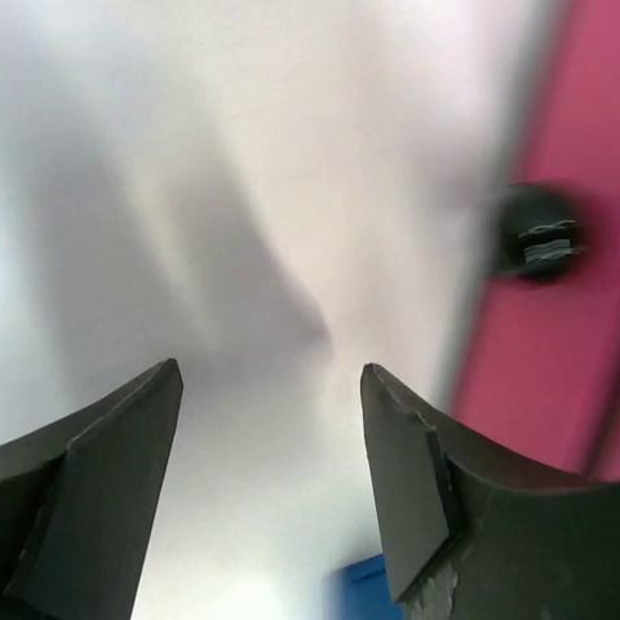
which way to nudge the arm for the black knob at (535, 234), left or right
right
The black knob at (535, 234): how far in front of the fingers, along the direction the hand points? A rough figure will do.
1 inch
